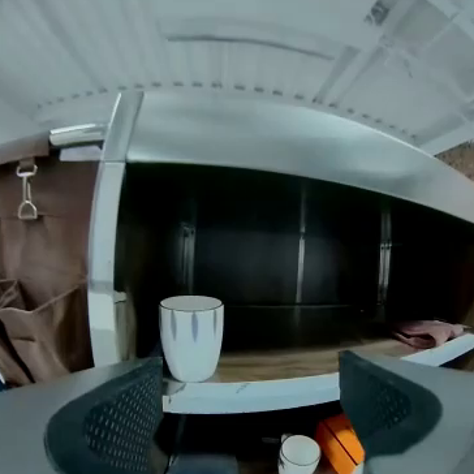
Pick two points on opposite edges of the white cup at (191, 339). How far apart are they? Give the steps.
Actual size ≈ 7.1 cm
Opposite edges: (160, 339), (222, 339)
Size in the image = 222 − 160 = 62 px
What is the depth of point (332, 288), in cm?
66.3
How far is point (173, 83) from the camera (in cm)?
182.7
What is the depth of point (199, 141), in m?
0.16
